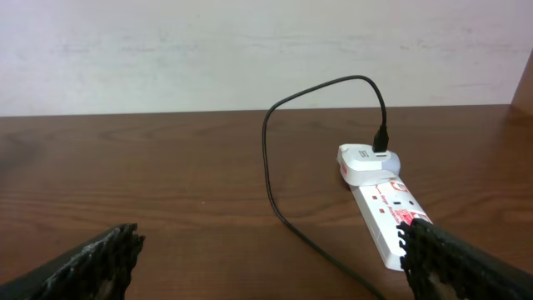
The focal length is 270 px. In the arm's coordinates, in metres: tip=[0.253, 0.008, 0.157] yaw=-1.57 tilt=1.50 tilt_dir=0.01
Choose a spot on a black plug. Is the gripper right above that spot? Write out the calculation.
Black plug: pixel (380, 145)
Spot straight below the gripper: below the image
Error right in the image ≈ 0.141 m
Error up in the image ≈ 0.235 m
Image right, in the arm's axes = (cos(yaw), sin(yaw)) = (cos(-1.57), sin(-1.57)) = (0.001, -1.000)
Image up, in the arm's axes = (-sin(yaw), cos(yaw)) = (1.000, 0.001)
Move = error right × image right + error up × image up = 0.141 × (0.001, -1.000) + 0.235 × (1.000, 0.001) = (0.235, -0.141) m
Target = tip + move = (0.253, 0.008) + (0.235, -0.141) = (0.488, -0.133) m
Distance to move = √(0.235² + (-0.141)²) = 0.274 m
Lined up (within 0.02 m)? 0.274 ≥ 0.02, so no
